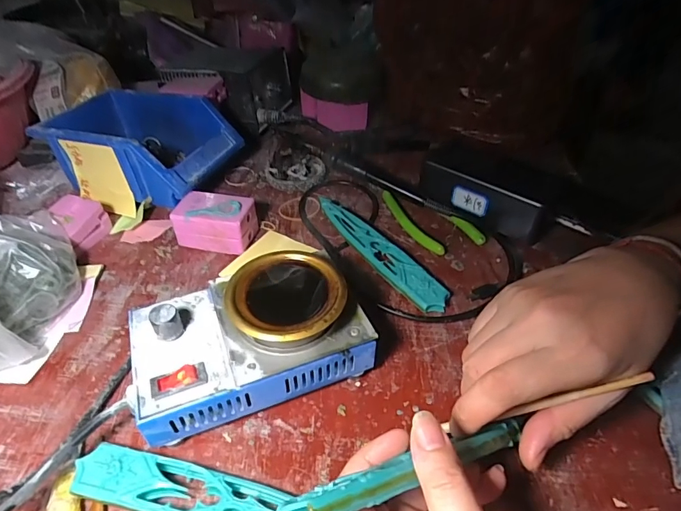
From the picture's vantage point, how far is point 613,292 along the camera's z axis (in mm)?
234

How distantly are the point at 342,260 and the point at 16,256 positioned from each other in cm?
26.3

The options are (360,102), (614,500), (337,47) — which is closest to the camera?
(614,500)

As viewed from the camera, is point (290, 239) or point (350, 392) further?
point (290, 239)

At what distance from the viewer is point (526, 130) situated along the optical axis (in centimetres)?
52.7

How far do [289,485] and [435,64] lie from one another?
0.49 m

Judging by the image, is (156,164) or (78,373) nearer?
(78,373)

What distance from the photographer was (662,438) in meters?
0.26

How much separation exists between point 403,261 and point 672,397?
0.652ft

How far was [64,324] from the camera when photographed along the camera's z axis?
33.0cm

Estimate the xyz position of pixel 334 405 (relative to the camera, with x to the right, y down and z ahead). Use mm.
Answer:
(-4, 102, 288)

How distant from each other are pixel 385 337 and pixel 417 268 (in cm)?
7.1

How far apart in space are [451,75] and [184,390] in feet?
1.52

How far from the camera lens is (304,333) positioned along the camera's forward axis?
25.2 cm

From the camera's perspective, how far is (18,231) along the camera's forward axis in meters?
0.35

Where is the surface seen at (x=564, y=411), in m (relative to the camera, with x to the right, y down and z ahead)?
(0.121, 0.084, 0.233)

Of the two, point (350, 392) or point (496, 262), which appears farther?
point (496, 262)

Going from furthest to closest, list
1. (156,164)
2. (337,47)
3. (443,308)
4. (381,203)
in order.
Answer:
(337,47), (381,203), (156,164), (443,308)

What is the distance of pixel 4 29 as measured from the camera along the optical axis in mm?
460

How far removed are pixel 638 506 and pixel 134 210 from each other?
467 mm

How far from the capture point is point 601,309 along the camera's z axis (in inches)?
8.87

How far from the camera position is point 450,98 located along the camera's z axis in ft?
1.77

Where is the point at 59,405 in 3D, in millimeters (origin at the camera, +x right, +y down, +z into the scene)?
(-192, 103, 283)
